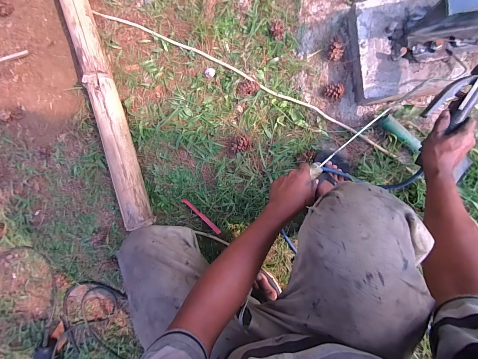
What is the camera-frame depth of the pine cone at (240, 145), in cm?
71.2
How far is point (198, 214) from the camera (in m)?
0.734
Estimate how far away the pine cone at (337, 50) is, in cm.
65.6
